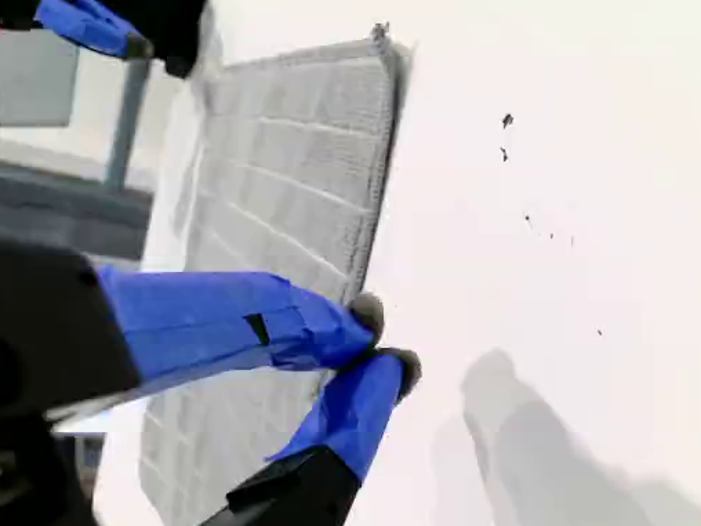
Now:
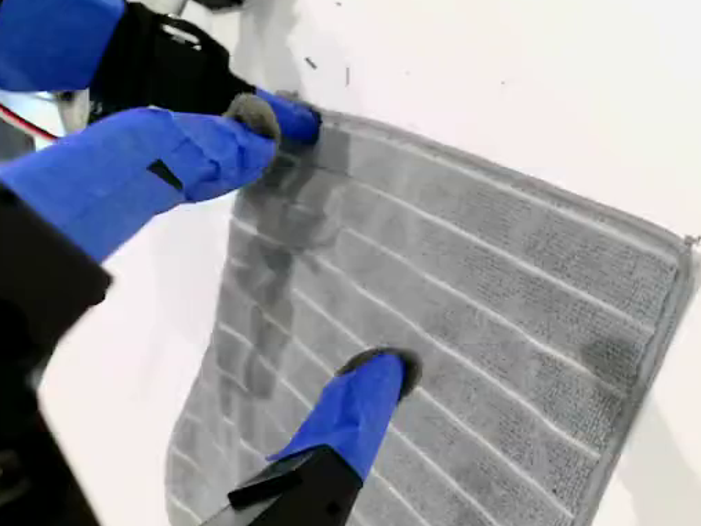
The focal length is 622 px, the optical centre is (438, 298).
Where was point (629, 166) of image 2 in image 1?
out of view
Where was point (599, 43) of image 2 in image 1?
out of view
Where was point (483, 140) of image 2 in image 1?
[284, 47]
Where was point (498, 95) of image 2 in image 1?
[289, 7]
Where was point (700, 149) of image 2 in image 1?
out of view
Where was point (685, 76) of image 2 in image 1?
out of view
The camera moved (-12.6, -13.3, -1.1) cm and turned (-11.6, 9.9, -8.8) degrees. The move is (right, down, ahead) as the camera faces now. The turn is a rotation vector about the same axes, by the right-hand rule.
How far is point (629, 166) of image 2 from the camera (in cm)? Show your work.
In image 1: out of view, so can't triangulate
Depth by eye ≈ 23.2 cm
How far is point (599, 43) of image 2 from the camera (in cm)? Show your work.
In image 1: out of view, so can't triangulate
Depth by eye ≈ 24.5 cm
